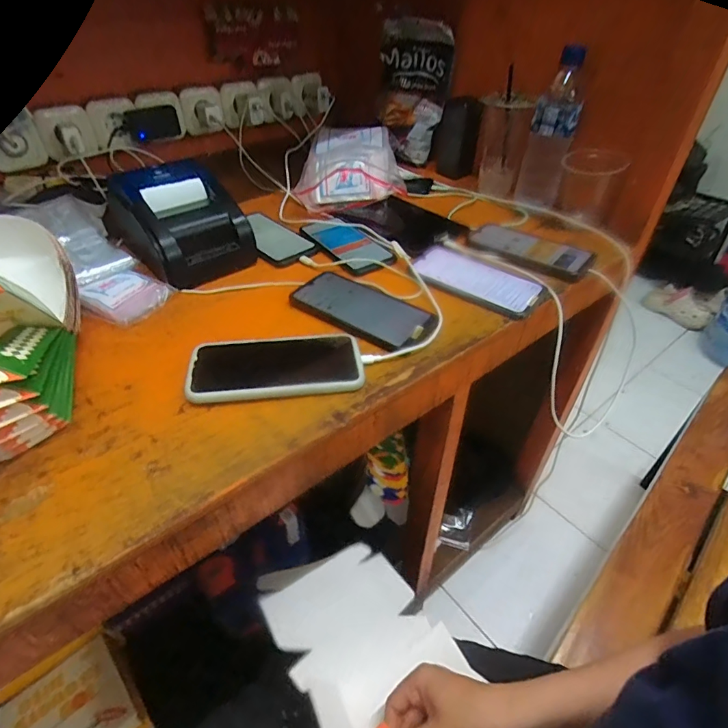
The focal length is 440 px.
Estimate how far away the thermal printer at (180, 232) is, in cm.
60.4
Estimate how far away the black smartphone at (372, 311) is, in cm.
52.4
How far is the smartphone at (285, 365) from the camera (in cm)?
44.8
